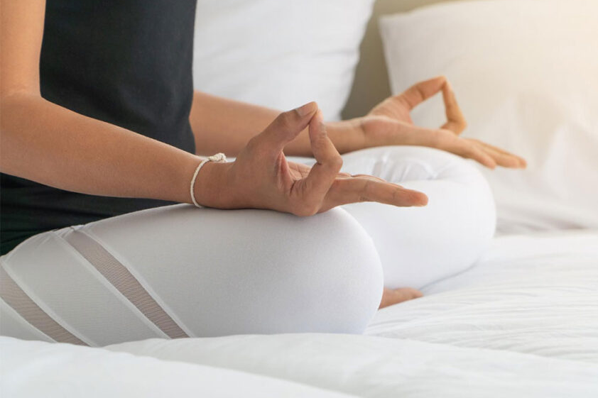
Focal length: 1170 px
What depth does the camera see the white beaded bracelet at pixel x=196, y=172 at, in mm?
About 885 mm

